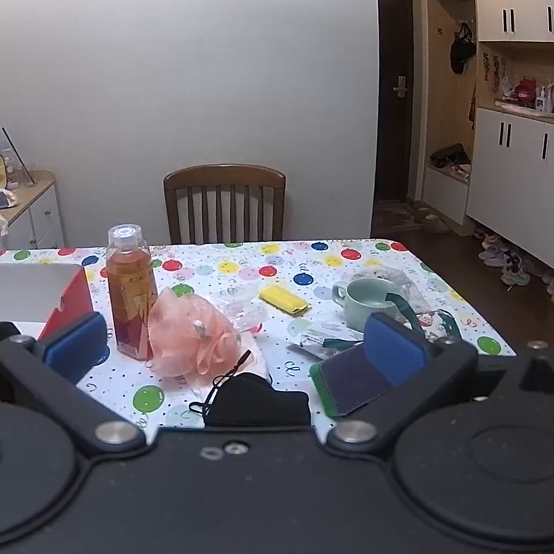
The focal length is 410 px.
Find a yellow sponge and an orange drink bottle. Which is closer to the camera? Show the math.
Yellow sponge: pixel (284, 299), depth ≈ 66.4 cm
Orange drink bottle: pixel (130, 291), depth ≈ 50.4 cm
Comparison: 50.4 < 66.4
Answer: orange drink bottle
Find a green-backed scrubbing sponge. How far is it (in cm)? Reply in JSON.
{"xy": [350, 378], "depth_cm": 43.2}
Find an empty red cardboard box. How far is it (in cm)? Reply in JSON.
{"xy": [68, 305], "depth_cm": 50.9}
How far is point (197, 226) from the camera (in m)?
1.58
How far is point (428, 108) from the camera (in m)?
2.99
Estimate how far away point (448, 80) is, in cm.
290.9
